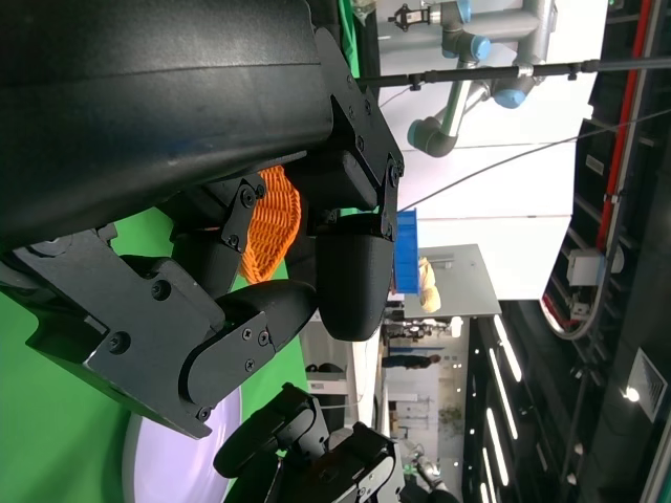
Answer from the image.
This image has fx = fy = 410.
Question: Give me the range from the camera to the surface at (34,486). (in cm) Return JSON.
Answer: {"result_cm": 26.1}

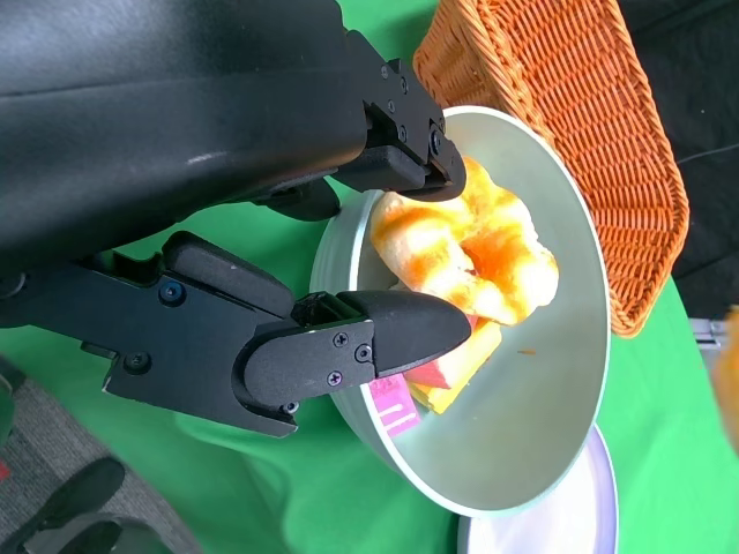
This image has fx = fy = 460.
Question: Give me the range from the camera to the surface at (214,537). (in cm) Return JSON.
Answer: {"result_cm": 22.8}

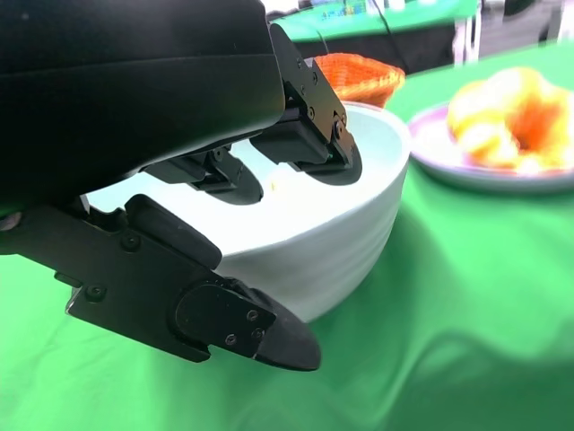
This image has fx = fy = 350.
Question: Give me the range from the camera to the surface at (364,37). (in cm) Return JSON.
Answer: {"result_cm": 101.4}

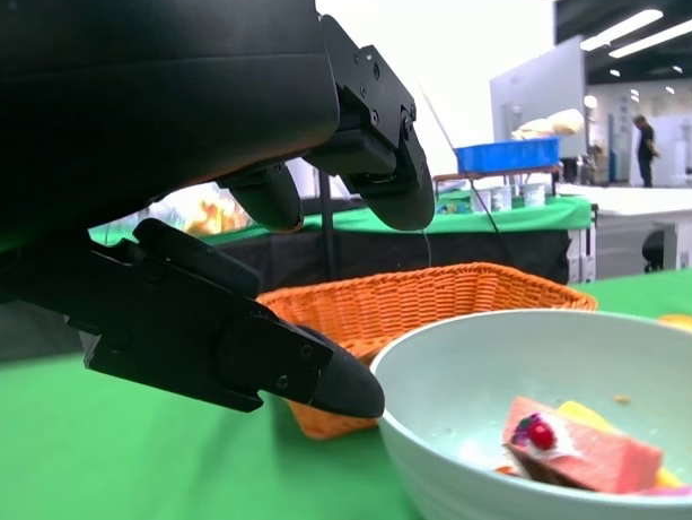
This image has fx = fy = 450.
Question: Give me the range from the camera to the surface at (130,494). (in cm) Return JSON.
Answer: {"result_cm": 30.5}

